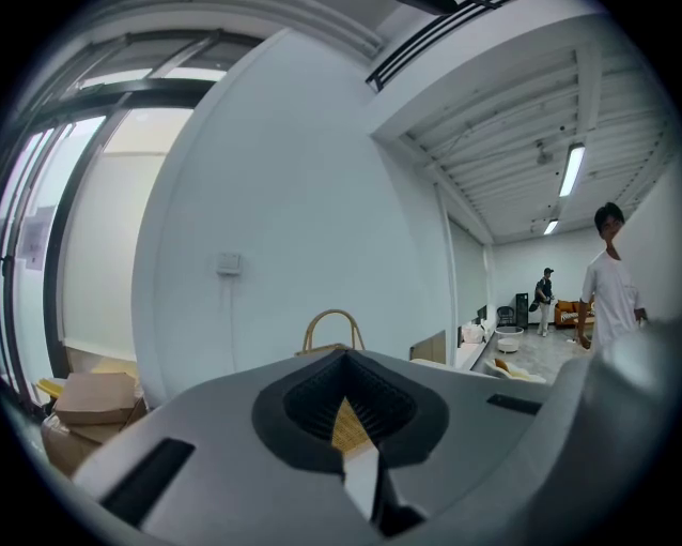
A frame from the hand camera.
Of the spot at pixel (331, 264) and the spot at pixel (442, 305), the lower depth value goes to the spot at pixel (331, 264).
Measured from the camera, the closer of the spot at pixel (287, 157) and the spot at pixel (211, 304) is the spot at pixel (211, 304).
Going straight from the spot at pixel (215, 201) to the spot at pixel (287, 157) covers 41.7 cm.
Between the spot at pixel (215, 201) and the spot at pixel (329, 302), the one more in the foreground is the spot at pixel (215, 201).
